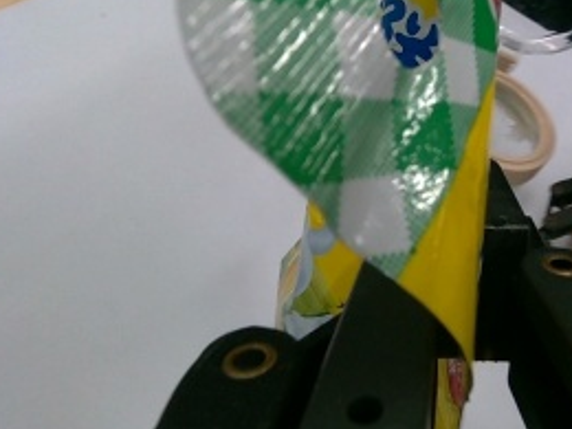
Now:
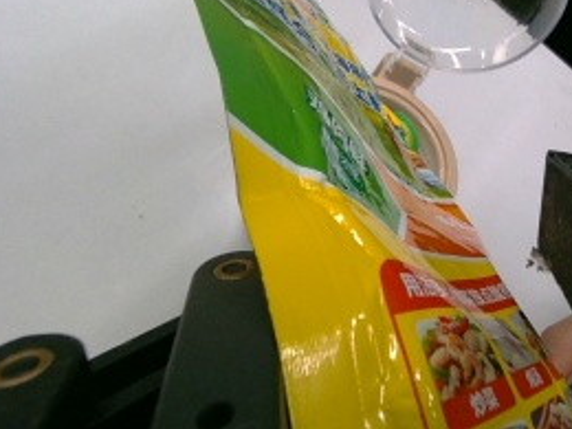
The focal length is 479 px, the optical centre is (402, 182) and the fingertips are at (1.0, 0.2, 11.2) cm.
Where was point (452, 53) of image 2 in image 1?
[543, 42]
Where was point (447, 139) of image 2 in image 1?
[542, 105]
